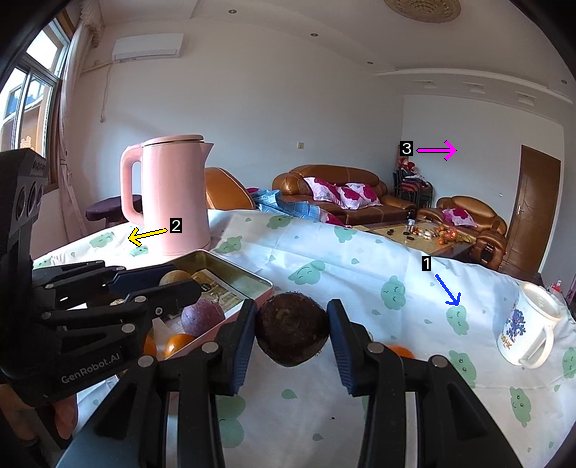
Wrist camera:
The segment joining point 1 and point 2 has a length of 0.67 m.
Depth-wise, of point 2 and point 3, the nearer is point 2.
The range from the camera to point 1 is 0.28 m.
